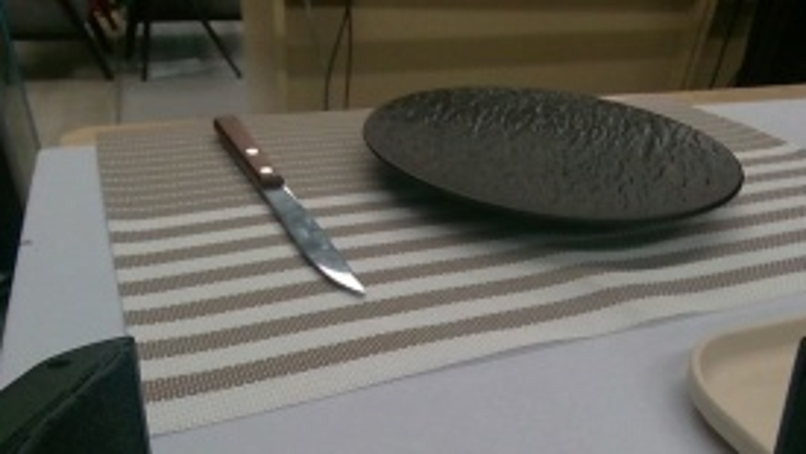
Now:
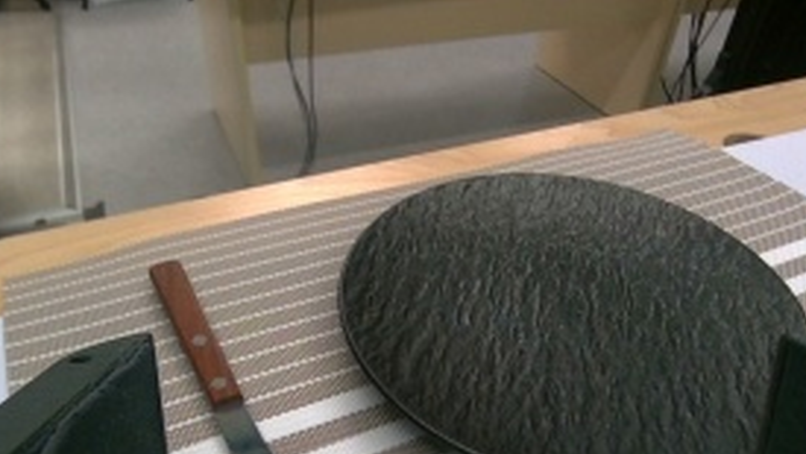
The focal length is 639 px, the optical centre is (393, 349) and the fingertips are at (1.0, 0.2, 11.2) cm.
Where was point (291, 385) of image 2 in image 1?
[323, 186]
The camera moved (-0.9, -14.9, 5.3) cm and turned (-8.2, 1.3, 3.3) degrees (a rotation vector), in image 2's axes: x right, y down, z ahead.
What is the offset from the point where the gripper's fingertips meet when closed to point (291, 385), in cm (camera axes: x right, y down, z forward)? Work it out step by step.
Same point in image 1: (323, 186)
Lens distortion: small
Corrected for the turn = (323, 186) rotated by (8.2, -1.3, -3.3) degrees = (292, 89)
Disparity in y = 89 - 385 = -296 px
Pixels from centre = 89 - 349 = -260 px
Depth = (focal length * move down - pixels from centre * move ahead) / disparity = (639 * (-14.9) - (-260) * 5.3) / (-296) = (-9521.1 - (-1378)) / (-296) = -8143.1 / (-296) = 27.5 cm
Right of the camera = (x - centre x) * depth / focal length = (291 - 393) * 27.5 / 639 = -4.4 cm
Down from the camera = (y - centre y) * depth / focal length = (385 - 349) * 27.5 / 639 = 1.5 cm
Offset = (right, down, depth) - fingertips = (-4.4, 1.5, 27.5) - (1.0, 0.2, 11.2) = (-5.4, 1.3, 16.3) cm
Between the fingers? no
